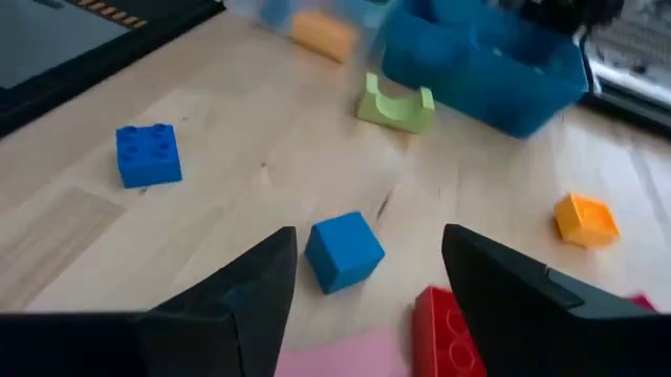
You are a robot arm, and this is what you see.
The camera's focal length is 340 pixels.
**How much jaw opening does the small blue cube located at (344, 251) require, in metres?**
0.040 m.

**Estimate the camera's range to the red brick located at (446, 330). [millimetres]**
169 mm.

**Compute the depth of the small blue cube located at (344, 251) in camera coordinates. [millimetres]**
174 mm.

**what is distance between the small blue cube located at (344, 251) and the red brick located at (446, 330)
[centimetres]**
6.4 cm.

